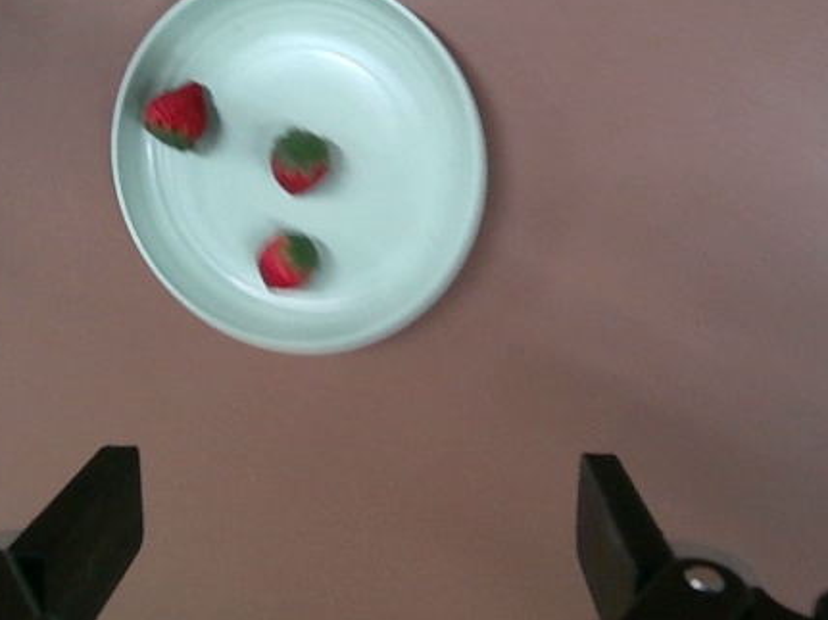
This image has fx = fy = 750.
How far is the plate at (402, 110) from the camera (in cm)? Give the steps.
Real size: about 20.1 cm
Edges: (159, 20), (438, 298)
Size in pixels = sqrt((438 - 159)^2 + (298 - 20)^2) = 394 px
Distance = focal length * real size / size in pixels = 750 * 20.1 / 394 = 38.3 cm
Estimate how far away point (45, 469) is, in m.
0.480
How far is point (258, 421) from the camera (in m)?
0.444
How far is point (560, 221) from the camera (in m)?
0.387
